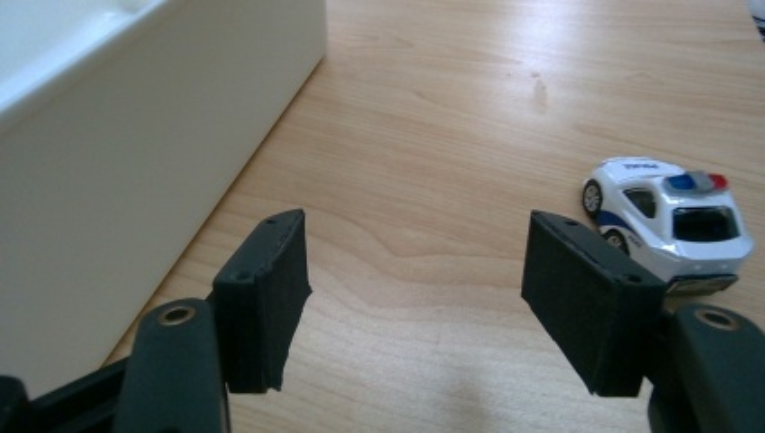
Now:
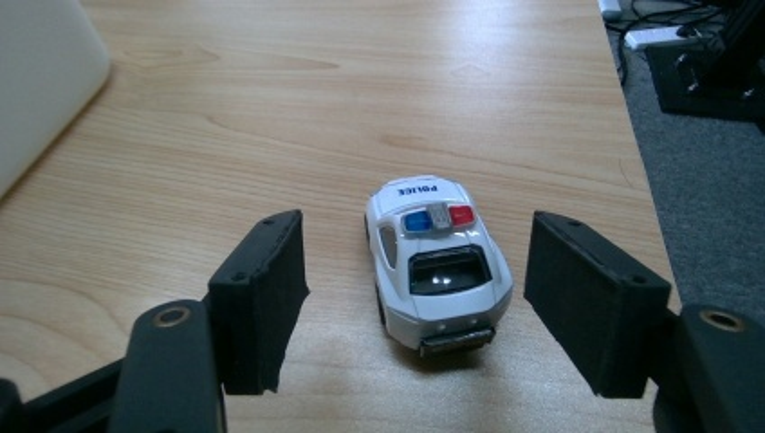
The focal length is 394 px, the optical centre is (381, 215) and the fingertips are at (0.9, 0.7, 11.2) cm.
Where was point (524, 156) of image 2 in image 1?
[708, 153]
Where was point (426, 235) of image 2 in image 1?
[687, 194]
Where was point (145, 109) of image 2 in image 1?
[359, 81]
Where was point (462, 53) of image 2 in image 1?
[634, 62]
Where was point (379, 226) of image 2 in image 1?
[623, 188]
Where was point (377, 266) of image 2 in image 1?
[628, 217]
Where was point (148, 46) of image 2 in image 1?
[348, 30]
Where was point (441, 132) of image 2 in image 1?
[627, 127]
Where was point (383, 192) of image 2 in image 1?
[609, 165]
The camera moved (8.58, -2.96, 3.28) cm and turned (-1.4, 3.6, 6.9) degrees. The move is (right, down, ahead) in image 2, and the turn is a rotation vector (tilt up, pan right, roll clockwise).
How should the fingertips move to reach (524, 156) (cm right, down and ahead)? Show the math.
Match in image 1: (708, 153)
Lens distortion: small
With the camera's turn undone = (708, 153) rotated by (1.4, -3.6, -6.9) degrees = (660, 110)
Shift in x = 660 - 524 = 136 px
Pixels from centre = 660 - 381 = 279 px
Depth = (focal length × move right - pixels from centre × move ahead) / shift = (394 × 8.58 - 279 × 3.28) / 136 = (3380.52 - 915.12) / 136 = 2465.4 / 136 = 18.1 cm
Right of the camera = (x - centre x) × depth / focal length = (524 - 381) × 18.1 / 394 = 6.6 cm
Down from the camera = (y - centre y) × depth / focal length = (156 - 215) × 18.1 / 394 = -2.7 cm
From the fingertips = (right, down, depth) - fingertips = (6.6, -2.7, 18.1) - (0.9, 0.7, 11.2) = (5.7, -3.4, 6.9) cm
Between the fingers? no
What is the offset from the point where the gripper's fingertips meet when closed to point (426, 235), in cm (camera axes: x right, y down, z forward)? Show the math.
Match in image 1: (687, 194)
Lens distortion: small
With the camera's turn undone = (687, 194) rotated by (1.4, -3.6, -6.9) degrees = (645, 152)
Shift in x = 645 - 426 = 219 px
Pixels from centre = 645 - 381 = 264 px
Depth = (focal length × move right - pixels from centre × move ahead) / shift = (394 × 8.58 - 264 × 3.28) / 219 = (3380.52 - 865.92) / 219 = 2514.6 / 219 = 11.5 cm
Right of the camera = (x - centre x) × depth / focal length = (426 - 381) × 11.5 / 394 = 1.3 cm
Down from the camera = (y - centre y) × depth / focal length = (235 - 215) × 11.5 / 394 = 0.6 cm
From the fingertips = (right, down, depth) - fingertips = (1.3, 0.6, 11.5) - (0.9, 0.7, 11.2) = (0.4, -0.1, 0.3) cm
Between the fingers? yes
